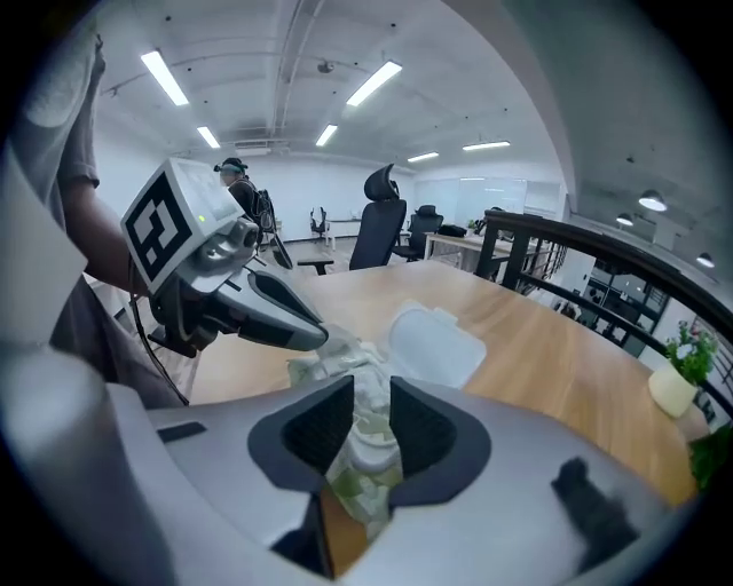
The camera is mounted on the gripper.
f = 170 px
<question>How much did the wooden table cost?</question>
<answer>I can't tell the table's price from a photo.</answer>
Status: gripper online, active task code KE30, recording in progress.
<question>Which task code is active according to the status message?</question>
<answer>KE30</answer>
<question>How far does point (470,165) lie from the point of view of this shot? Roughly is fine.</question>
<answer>I'd say 3.9 meters.</answer>
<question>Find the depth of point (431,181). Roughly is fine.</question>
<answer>Depth: 4.9 meters.</answer>
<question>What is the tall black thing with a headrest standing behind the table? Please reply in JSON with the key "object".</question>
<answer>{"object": "office chair"}</answer>
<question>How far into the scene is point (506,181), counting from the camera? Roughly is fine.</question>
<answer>Maybe 3.3 meters.</answer>
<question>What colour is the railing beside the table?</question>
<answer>The railing is black.</answer>
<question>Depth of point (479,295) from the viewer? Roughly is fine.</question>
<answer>0.4 meters.</answer>
